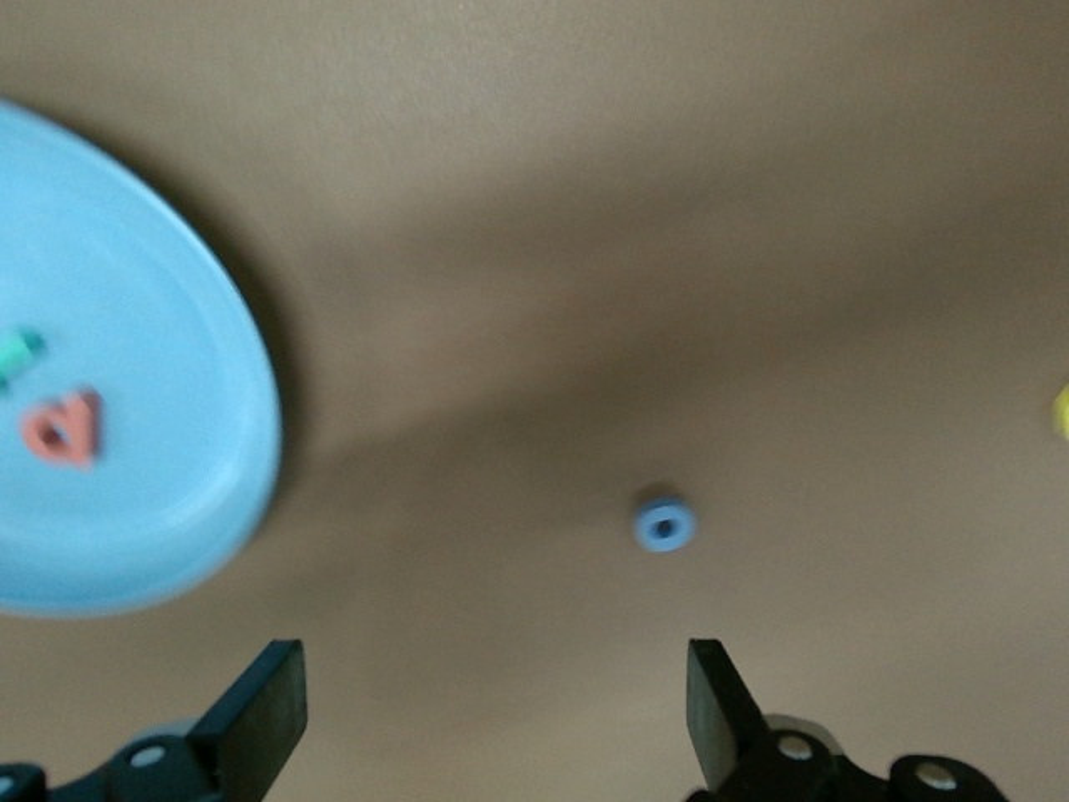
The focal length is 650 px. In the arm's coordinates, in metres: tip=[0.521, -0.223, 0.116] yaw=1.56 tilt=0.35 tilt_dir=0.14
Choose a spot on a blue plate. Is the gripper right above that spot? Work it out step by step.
Blue plate: pixel (151, 502)
Spot straight below the gripper: (498, 433)
Error right in the picture ≈ -0.148 m
Error up in the picture ≈ -0.022 m
Picture right, in the arm's axes = (cos(yaw), sin(yaw)) = (cos(1.56), sin(1.56)) = (0.011, 1.000)
Picture up, in the arm's axes = (-sin(yaw), cos(yaw)) = (-1.000, 0.011)
Move = error right × picture right + error up × picture up = -0.148 × (0.011, 1.000) + (-0.022) × (-1.000, 0.011) = (0.020, -0.148) m
New position = tip + move = (0.521, -0.223) + (0.020, -0.148) = (0.541, -0.371) m
Distance to move = √(0.020² + (-0.148)²) = 0.149 m
Lined up (within 0.02 m)? 0.149 ≥ 0.02, so no
